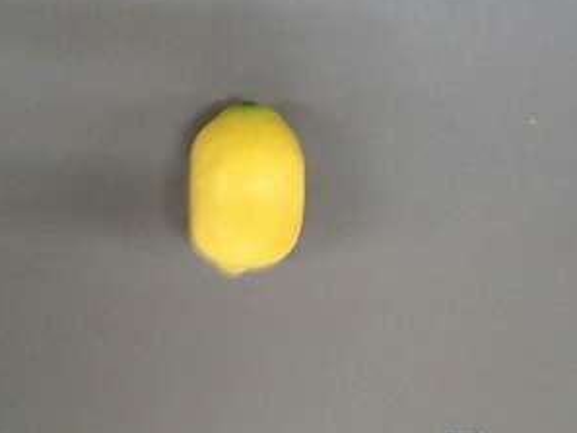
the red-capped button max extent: red-capped button not visible
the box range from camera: no box in view
lemon in view: yes
